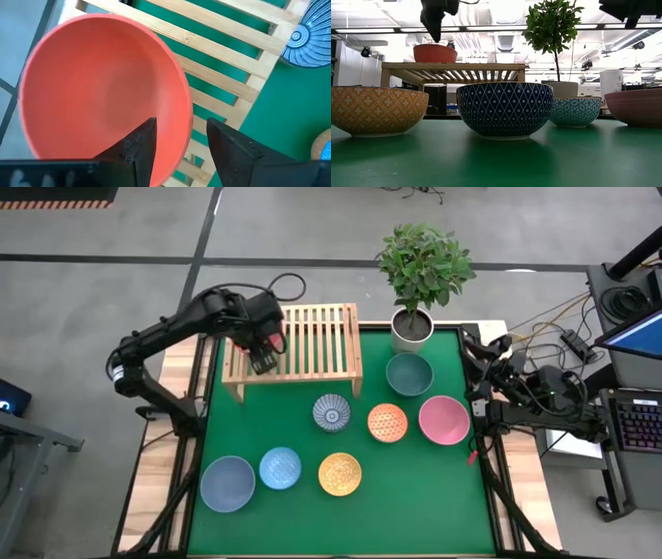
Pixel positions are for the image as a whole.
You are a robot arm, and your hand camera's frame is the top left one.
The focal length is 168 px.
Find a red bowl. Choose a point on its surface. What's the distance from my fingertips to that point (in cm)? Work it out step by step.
Where the fingertips would meet: pixel (182, 124), depth ≈ 11.0 cm
Red bowl: pixel (98, 93), depth ≈ 17.8 cm
Forward = object depth − fingertip depth = 17.8 − 11.0 = 6.8 cm
Right of the fingertips ≈ -8.3 cm
Down from the fingertips ≈ -2.1 cm
Total distance = √(forward² + right² + down²) = √(6.8² + (-8.3)² + (-2.1)²) = 10.9 cm
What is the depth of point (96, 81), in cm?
17.4
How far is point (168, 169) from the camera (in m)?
0.12
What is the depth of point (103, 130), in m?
0.18
